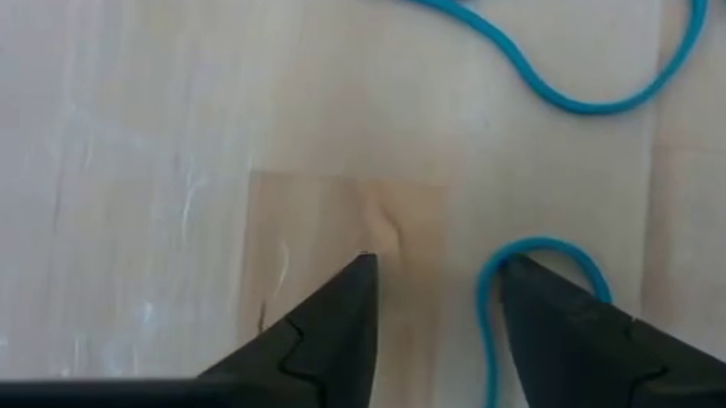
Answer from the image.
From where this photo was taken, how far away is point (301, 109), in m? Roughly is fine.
0.11 metres
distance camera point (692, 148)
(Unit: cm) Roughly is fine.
11 centimetres
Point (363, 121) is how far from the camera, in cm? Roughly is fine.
11 centimetres
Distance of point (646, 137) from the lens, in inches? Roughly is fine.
4 inches
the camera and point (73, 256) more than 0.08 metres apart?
yes
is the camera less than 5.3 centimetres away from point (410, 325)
no
